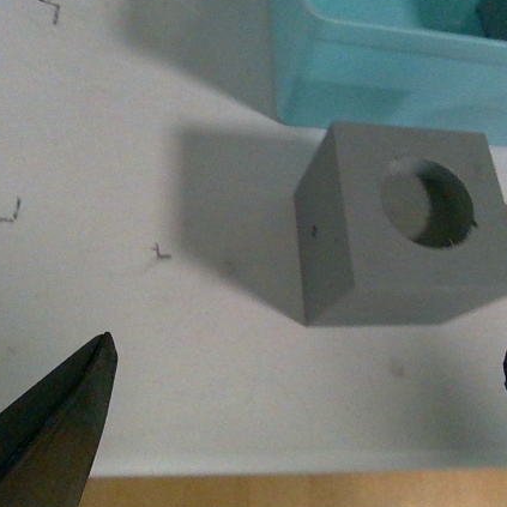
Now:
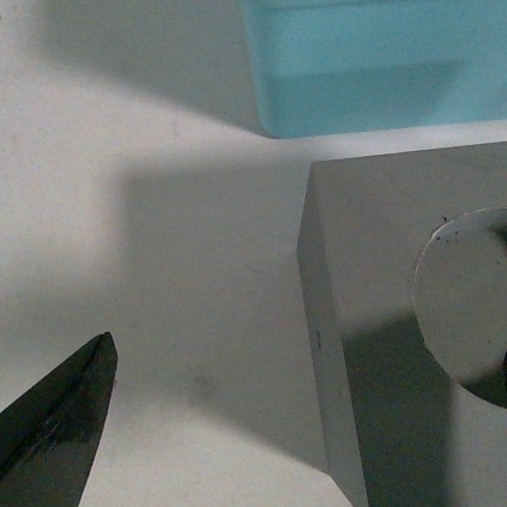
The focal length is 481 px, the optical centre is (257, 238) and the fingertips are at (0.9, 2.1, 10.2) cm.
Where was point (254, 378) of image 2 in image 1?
[262, 265]
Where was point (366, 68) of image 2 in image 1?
[357, 85]
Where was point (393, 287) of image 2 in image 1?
[370, 185]
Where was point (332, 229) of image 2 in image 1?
[342, 153]
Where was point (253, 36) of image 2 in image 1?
[298, 53]
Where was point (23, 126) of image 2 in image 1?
[110, 85]
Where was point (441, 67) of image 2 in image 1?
[398, 93]
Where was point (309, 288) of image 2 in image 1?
[308, 206]
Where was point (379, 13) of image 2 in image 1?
[375, 55]
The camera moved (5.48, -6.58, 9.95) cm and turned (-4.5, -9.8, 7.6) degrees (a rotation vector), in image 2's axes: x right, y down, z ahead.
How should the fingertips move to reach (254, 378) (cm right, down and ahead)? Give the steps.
Same point in image 1: (262, 265)
Lens distortion: small
Without the rotation = (262, 265) rotated by (4.5, 9.8, -7.6) degrees = (346, 221)
Disparity in y = 221 - 378 = -157 px
Pixels from centre = 221 - 238 = -17 px
Depth = (focal length * move down - pixels from centre * move ahead) / disparity = (481 * (-6.58) - (-17) * 9.95) / (-157) = (-3164.98 - (-169.15)) / (-157) = -2995.83 / (-157) = 19.1 cm
Right of the camera = (x - centre x) * depth / focal length = (254 - 257) * 19.1 / 481 = -0.1 cm
Down from the camera = (y - centre y) * depth / focal length = (378 - 238) * 19.1 / 481 = 5.6 cm
Offset = (right, down, depth) - fingertips = (-0.1, 5.6, 19.1) - (0.9, 2.1, 10.2) = (-1.0, 3.5, 8.9) cm
Between the fingers? no
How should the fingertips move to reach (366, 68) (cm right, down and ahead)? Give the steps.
Same point in image 1: (357, 85)
Lens distortion: small
Without the rotation = (357, 85) rotated by (4.5, 9.8, -7.6) degrees = (425, 15)
Disparity in x = 425 - 366 = 59 px
Pixels from centre = 425 - 257 = 168 px
Depth = (focal length * move right - pixels from centre * move ahead) / disparity = (481 * 5.48 - 168 * 9.95) / 59 = (2635.88 - 1671.6) / 59 = 964.28 / 59 = 16.3 cm
Right of the camera = (x - centre x) * depth / focal length = (366 - 257) * 16.3 / 481 = 3.7 cm
Down from the camera = (y - centre y) * depth / focal length = (68 - 238) * 16.3 / 481 = -5.8 cm
Offset = (right, down, depth) - fingertips = (3.7, -5.8, 16.3) - (0.9, 2.1, 10.2) = (2.8, -7.9, 6.1) cm
Between the fingers? no
